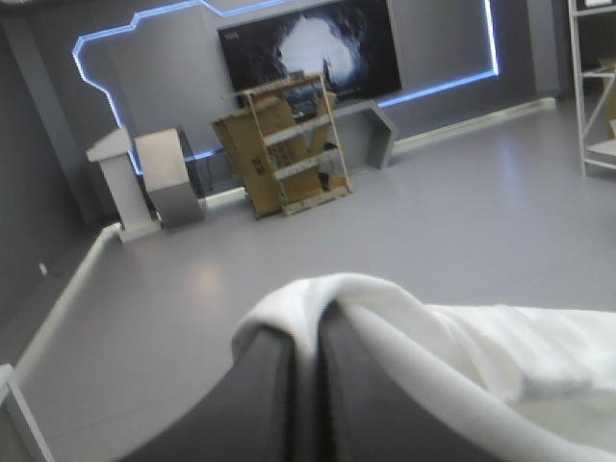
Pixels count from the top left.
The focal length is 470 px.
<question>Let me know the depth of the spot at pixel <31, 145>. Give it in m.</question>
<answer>4.822 meters</answer>
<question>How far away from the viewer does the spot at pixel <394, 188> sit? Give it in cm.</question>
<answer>475.6 centimeters</answer>
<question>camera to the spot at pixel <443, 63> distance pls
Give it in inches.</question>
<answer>251.8 inches</answer>
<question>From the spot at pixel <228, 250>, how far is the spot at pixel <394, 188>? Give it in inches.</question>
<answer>69.4 inches</answer>
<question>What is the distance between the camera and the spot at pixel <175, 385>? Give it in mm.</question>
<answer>2476 millimeters</answer>
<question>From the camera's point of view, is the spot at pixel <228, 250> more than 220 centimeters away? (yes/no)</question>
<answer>yes</answer>
